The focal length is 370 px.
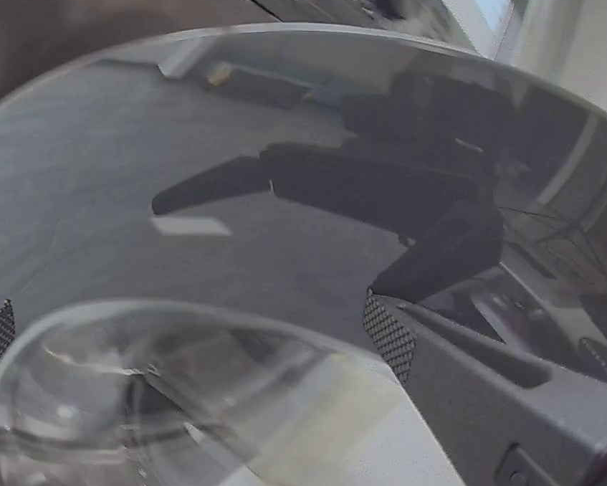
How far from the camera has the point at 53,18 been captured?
0.426 ft

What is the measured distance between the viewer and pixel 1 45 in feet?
0.401

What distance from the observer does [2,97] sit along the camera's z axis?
0.137 meters

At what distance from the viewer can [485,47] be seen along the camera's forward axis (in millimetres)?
1881

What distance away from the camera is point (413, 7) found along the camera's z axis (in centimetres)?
26.1

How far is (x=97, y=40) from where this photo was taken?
0.150m
